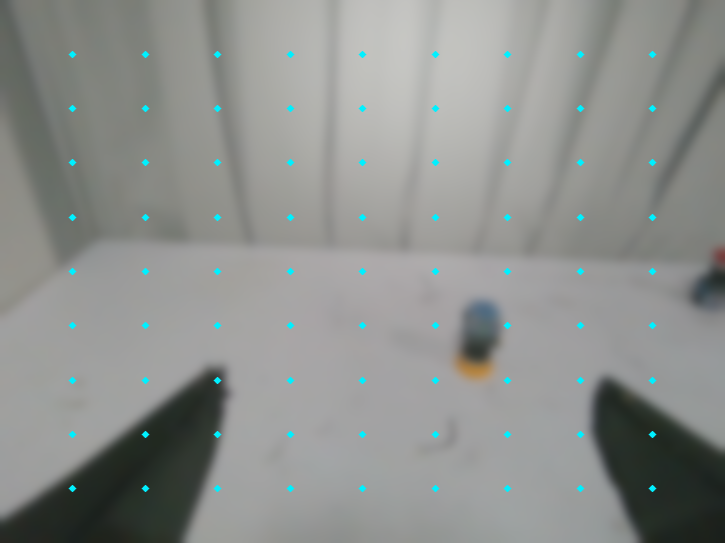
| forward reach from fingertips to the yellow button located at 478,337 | 282 millimeters |
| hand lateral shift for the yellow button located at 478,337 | 107 millimeters to the right |
